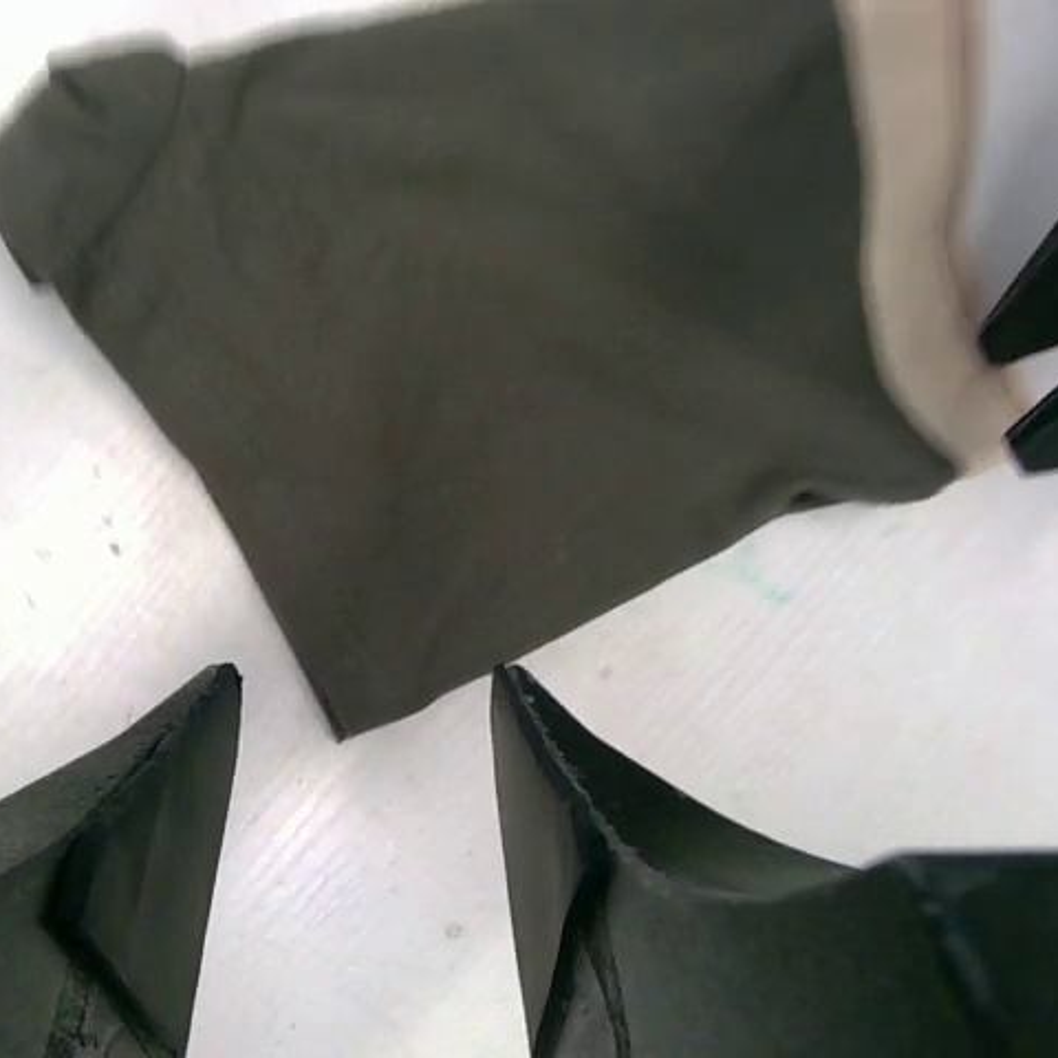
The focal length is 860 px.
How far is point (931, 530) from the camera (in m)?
0.253
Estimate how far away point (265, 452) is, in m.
0.226
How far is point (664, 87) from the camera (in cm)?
22.4
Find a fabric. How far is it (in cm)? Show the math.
Location: (501, 298)
Opposite edges: (142, 400), (962, 297)
Apparent size = sqrt((962 - 142)^2 + (400 - 297)^2) = 826 px
Physical size ≈ 23.3 cm
Depth = focal length * physical size / apparent size = 860 * 23.3 / 826 = 24.3 cm
